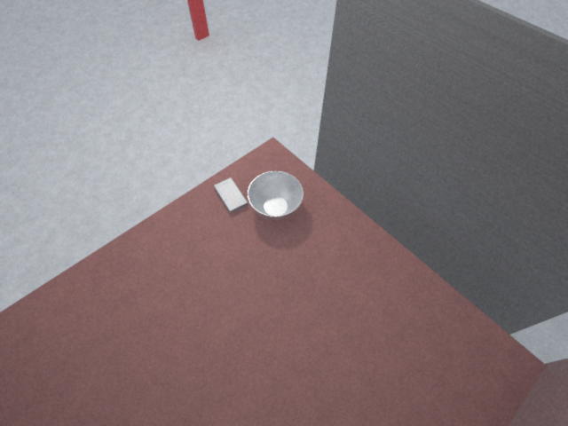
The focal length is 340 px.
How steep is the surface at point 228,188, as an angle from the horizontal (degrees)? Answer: 0°.
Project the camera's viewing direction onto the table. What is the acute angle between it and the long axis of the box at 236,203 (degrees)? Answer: 33°.
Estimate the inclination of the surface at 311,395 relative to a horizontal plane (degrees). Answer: 0°.
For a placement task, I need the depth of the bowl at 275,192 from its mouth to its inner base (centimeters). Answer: 8.0 centimeters.
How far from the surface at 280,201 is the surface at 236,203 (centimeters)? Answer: 15.2 centimeters.
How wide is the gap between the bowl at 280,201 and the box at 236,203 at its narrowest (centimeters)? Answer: 2.7 centimeters.
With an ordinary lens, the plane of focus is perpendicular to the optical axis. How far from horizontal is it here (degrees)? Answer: 32°.
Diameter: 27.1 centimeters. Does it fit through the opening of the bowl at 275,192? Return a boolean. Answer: False
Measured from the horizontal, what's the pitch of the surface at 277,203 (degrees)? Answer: 0°.
